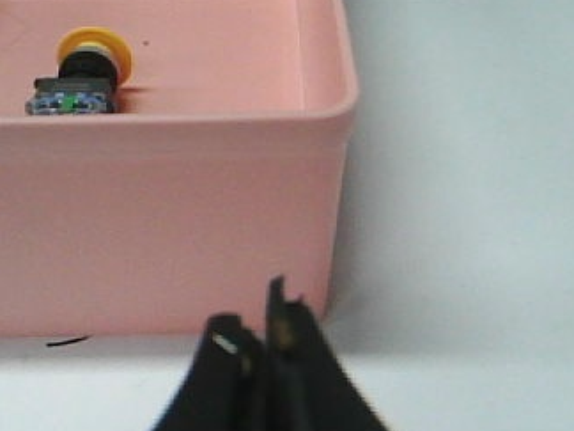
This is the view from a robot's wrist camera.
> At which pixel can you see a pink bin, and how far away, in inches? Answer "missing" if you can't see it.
(x=22, y=213), 11.0in
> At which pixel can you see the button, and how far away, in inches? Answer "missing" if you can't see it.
(x=82, y=75), 16.3in
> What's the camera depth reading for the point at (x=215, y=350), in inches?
4.0
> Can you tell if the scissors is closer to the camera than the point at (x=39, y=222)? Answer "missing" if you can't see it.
missing
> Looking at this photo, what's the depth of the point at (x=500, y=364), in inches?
12.5
